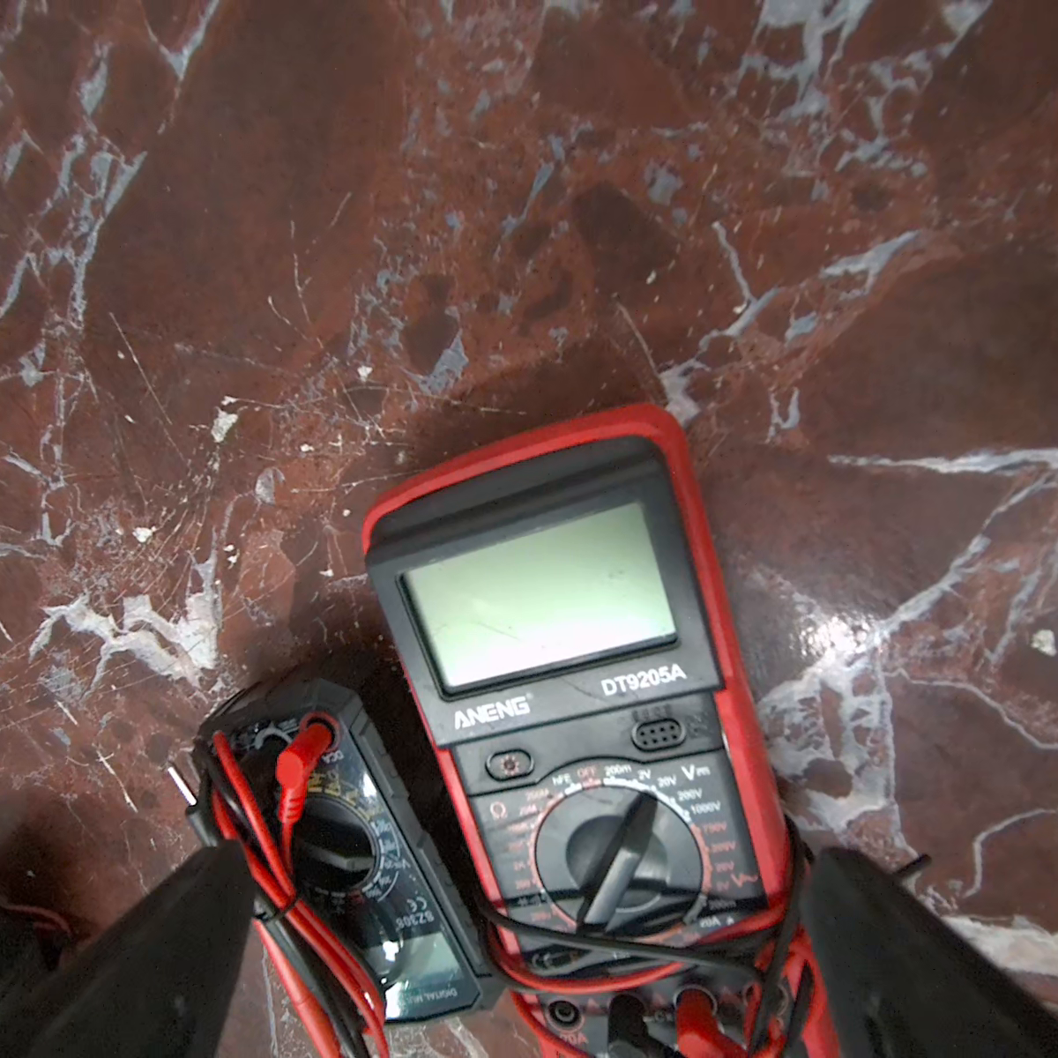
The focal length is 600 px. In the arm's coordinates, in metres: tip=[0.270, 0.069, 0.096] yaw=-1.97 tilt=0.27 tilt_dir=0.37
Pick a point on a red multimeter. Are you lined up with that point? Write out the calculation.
Red multimeter: pixel (577, 733)
Where the gripper would land: (571, 680)
Offset right in the picture ≈ 0.002 m
Offset up in the picture ≈ -0.014 m
Picture right, in the arm's axes = (cos(yaw), sin(yaw)) = (cos(-1.97), sin(-1.97)) = (-0.389, -0.921)
Picture up, in the arm's axes = (-sin(yaw), cos(yaw)) = (0.921, -0.389)
Move = offset right × picture right + offset up × picture up = 0.002 × (-0.389, -0.921) + (-0.014) × (0.921, -0.389) = (-0.014, 0.004) m
New position = tip + move = (0.270, 0.069) + (-0.014, 0.004) = (0.256, 0.073) m
Distance to move = √((-0.014)² + 0.004²) = 0.015 m
Lined up (within 0.02 m)? 0.015 < 0.02, so yes
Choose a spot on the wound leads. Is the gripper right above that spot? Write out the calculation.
Wound leads: pixel (612, 966)
Where the gripper would land: (571, 680)
Offset right in the picture ≈ 0.014 m
Offset up in the picture ≈ -0.075 m
Picture right, in the arm's axes = (cos(yaw), sin(yaw)) = (cos(-1.97), sin(-1.97)) = (-0.389, -0.921)
Picture up, in the arm's axes = (-sin(yaw), cos(yaw)) = (0.921, -0.389)
Move = offset right × picture right + offset up × picture up = 0.014 × (-0.389, -0.921) + (-0.075) × (0.921, -0.389) = (-0.075, 0.016) m
New position = tip + move = (0.270, 0.069) + (-0.075, 0.016) = (0.195, 0.085) m
Distance to move = √((-0.075)² + 0.016²) = 0.077 m
Lined up (within 0.02 m)? 0.077 ≥ 0.02, so no
